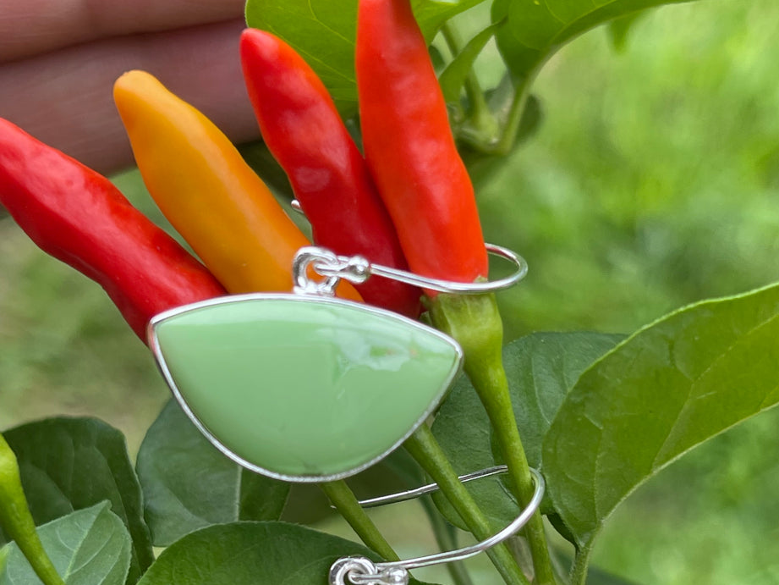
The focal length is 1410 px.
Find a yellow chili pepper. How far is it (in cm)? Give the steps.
Pixel: (209, 190)
Opposite edges: (122, 77), (350, 297)
Apparent size = sqrt((350 - 122)**2 + (297 - 77)**2) = 317 px
True size ~ 2.9 cm
Distance from the camera = focal length * true size / apparent size = 1410 * 2.9 / 317 = 12.9 cm
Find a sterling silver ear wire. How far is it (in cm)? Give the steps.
Pixel: (366, 268)
Opposite edges: (293, 270), (525, 275)
Apparent size = sqrt((525 - 293)**2 + (275 - 270)**2) = 232 px
True size ~ 2.2 cm
Distance from the camera = focal length * true size / apparent size = 1410 * 2.2 / 232 = 13.4 cm
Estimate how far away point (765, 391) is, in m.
0.127
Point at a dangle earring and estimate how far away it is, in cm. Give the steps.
Pixel: (310, 367)
Opposite edges: (172, 389), (522, 277)
Apparent size = sqrt((522 - 172)**2 + (389 - 277)**2) = 367 px
True size ~ 3.4 cm
Distance from the camera = focal length * true size / apparent size = 1410 * 3.4 / 367 = 13.1 cm
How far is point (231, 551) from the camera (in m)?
0.140
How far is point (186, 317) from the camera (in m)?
0.128
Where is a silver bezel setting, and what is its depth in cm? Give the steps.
Pixel: (305, 300)
Opposite edges: (155, 358), (451, 389)
Apparent size = sqrt((451 - 155)**2 + (389 - 358)**2) = 298 px
True size ~ 2.7 cm
Distance from the camera = focal length * true size / apparent size = 1410 * 2.7 / 298 = 12.8 cm
